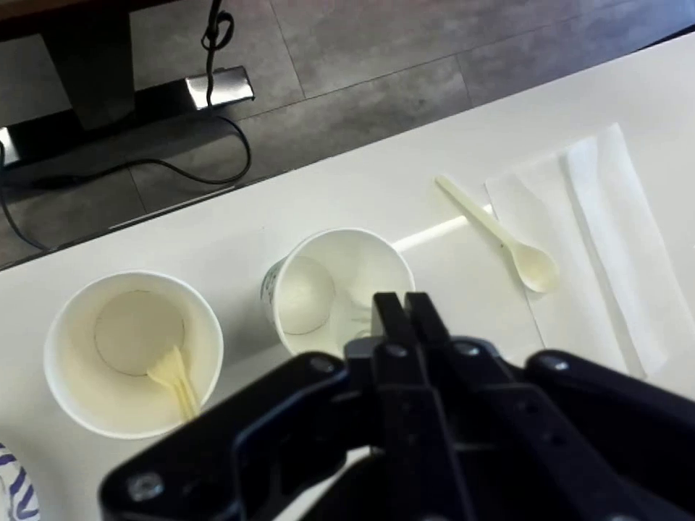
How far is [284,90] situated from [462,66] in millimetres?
515

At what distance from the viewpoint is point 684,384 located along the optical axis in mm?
552

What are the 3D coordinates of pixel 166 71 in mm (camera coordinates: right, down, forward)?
(-404, -422, 1159)

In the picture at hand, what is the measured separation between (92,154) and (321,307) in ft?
2.998

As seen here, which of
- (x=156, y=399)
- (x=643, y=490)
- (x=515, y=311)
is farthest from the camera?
(x=515, y=311)

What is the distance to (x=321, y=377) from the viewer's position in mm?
117

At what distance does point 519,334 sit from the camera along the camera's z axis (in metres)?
0.484

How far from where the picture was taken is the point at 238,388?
39.4 cm

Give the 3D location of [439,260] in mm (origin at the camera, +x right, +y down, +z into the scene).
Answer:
(77, 0, 458)

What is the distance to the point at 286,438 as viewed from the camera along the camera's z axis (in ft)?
0.371

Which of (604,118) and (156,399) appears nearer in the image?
(156,399)

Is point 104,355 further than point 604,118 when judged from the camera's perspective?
No

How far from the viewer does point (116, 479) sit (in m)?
0.085

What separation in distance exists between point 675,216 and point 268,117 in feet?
3.031

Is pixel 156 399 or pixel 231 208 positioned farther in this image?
pixel 231 208

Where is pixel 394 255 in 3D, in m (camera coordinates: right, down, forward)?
(0.028, -0.003, 0.321)

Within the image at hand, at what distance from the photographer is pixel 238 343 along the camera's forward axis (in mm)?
395

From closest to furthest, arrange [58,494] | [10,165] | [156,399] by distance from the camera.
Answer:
[156,399]
[58,494]
[10,165]

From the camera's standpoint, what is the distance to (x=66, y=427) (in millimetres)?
351

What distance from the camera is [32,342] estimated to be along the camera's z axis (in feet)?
1.133

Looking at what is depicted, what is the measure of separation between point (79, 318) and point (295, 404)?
0.760 ft

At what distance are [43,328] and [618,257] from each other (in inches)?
19.58

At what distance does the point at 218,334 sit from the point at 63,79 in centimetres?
58.5
